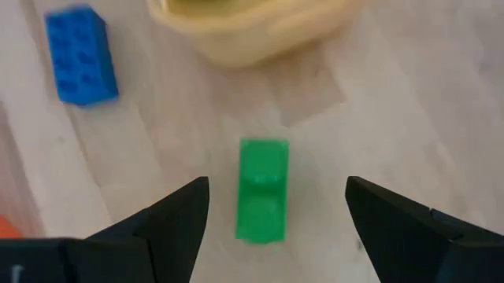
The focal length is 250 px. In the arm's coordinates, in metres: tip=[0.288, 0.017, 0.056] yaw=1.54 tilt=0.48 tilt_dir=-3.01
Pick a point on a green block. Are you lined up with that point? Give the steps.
Green block: at (264, 189)
Spot straight below the gripper: (276, 182)
Offset right in the image ≈ -0.007 m
Offset up in the image ≈ -0.003 m
Image right, in the arm's axes = (cos(yaw), sin(yaw)) = (cos(1.54), sin(1.54)) = (0.031, 1.000)
Image up, in the arm's axes = (-sin(yaw), cos(yaw)) = (-1.000, 0.031)
Move = offset right × image right + offset up × image up = -0.007 × (0.031, 1.000) + (-0.003) × (-1.000, 0.031) = (0.003, -0.007) m
New position = tip + move = (0.288, 0.017) + (0.003, -0.007) = (0.291, 0.010) m
Distance to move = √(0.003² + (-0.007)²) = 0.008 m
Lined up (within 0.02 m)? 0.008 < 0.02, so yes
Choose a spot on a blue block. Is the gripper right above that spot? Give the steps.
Blue block: at (80, 54)
Spot straight below the gripper: (276, 182)
Offset right in the image ≈ -0.128 m
Offset up in the image ≈ 0.082 m
Image right, in the arm's axes = (cos(yaw), sin(yaw)) = (cos(1.54), sin(1.54)) = (0.031, 1.000)
Image up, in the arm's axes = (-sin(yaw), cos(yaw)) = (-1.000, 0.031)
Move = offset right × image right + offset up × image up = -0.128 × (0.031, 1.000) + 0.082 × (-1.000, 0.031) = (-0.086, -0.125) m
New position = tip + move = (0.288, 0.017) + (-0.086, -0.125) = (0.202, -0.108) m
Distance to move = √((-0.086)² + (-0.125)²) = 0.152 m
Lined up (within 0.02 m)? 0.152 ≥ 0.02, so no
